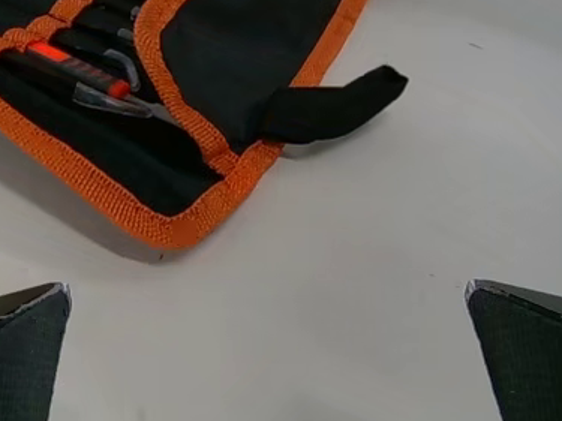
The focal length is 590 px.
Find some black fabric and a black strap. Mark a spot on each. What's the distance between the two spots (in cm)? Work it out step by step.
Black fabric: at (242, 38), depth ≈ 20.7 cm
Black strap: at (301, 116), depth ≈ 18.6 cm
Offset across the image ≈ 3.7 cm
Depth offset = 20.7 − 18.6 = 2.1 cm
Straight-line distance = √(offset across the image² + depth offset²) = √(3.7² + 2.1²) = 4.3 cm
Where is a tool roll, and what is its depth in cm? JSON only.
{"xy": [149, 33], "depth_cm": 19.4}
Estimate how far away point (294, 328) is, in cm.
15.8
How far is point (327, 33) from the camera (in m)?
0.223
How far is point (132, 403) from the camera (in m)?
0.144
